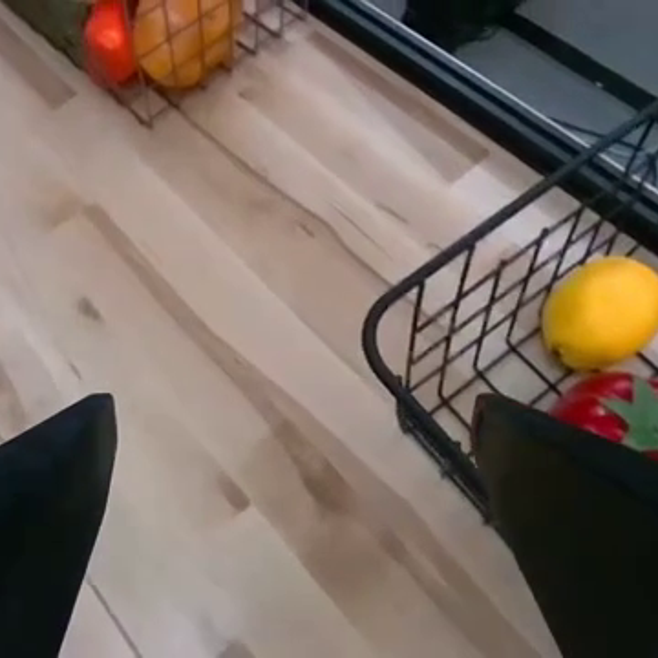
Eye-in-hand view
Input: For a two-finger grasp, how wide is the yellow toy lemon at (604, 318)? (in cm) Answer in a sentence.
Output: I'd say 6.2 cm.
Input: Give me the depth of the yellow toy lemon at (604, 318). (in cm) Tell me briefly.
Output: Around 28.5 cm.
